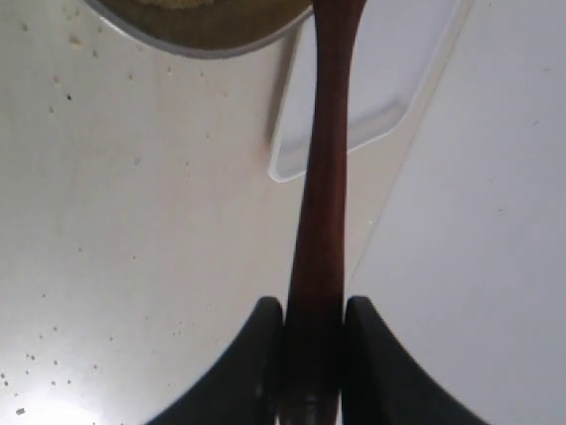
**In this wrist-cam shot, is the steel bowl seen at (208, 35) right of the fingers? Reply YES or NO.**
NO

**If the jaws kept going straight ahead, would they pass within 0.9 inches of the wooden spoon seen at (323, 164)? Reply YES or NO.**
NO

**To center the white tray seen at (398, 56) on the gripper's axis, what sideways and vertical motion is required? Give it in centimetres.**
7.3 centimetres to the right, 4.3 centimetres up

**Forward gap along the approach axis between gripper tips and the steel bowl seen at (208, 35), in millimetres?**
72 millimetres

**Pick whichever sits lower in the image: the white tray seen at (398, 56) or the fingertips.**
the fingertips

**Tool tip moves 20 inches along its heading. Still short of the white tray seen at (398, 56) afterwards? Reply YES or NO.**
NO

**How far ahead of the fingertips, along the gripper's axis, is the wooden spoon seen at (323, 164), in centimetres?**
0.7 centimetres

